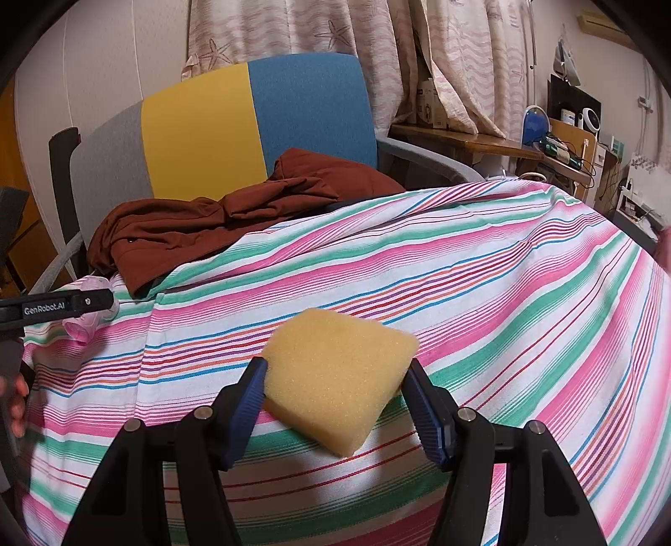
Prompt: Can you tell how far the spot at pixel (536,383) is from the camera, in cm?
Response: 11.2 cm, roughly.

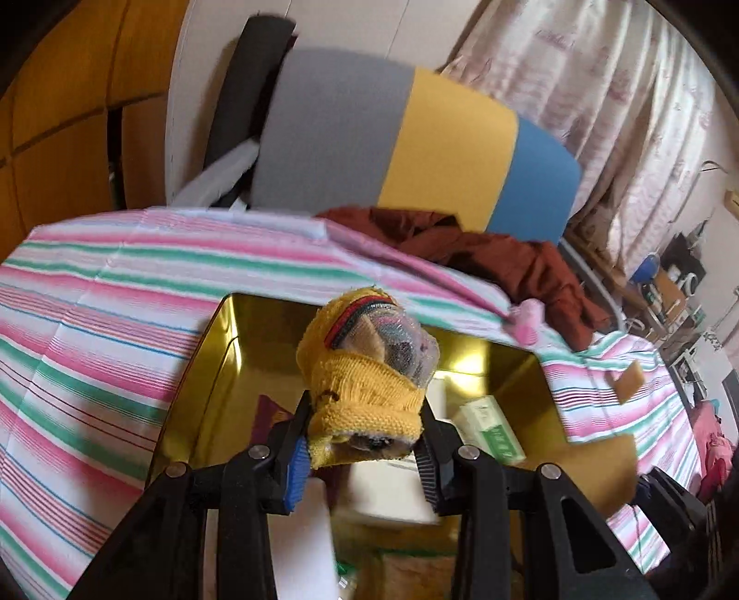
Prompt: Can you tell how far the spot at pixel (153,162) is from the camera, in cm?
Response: 74.3 cm, roughly.

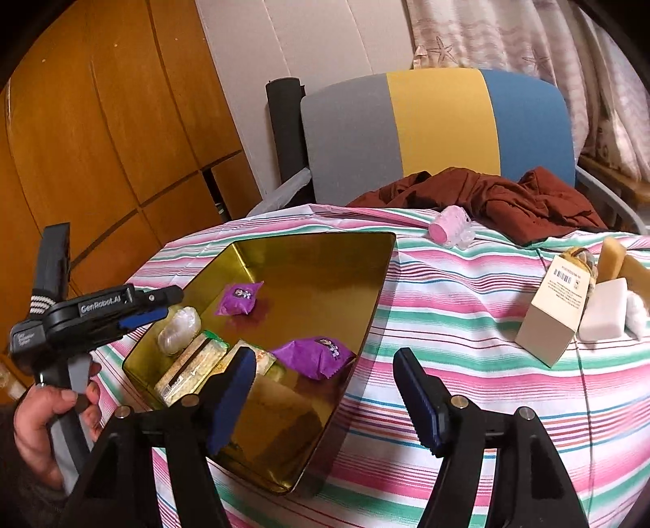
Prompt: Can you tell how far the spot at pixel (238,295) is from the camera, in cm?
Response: 31.3 cm, roughly.

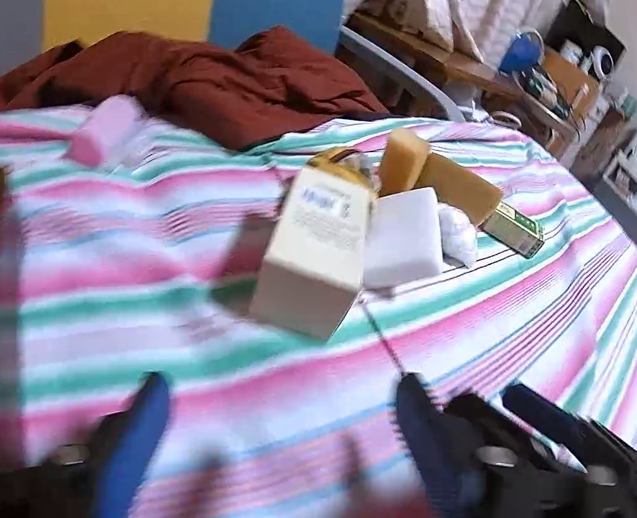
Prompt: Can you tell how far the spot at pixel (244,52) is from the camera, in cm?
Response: 62.9 cm, roughly.

